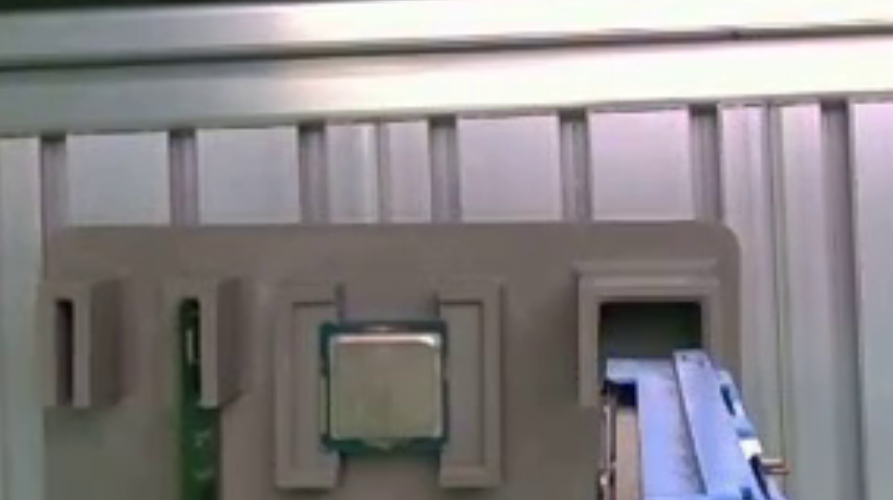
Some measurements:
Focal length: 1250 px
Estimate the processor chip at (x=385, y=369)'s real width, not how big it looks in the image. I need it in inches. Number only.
1.4

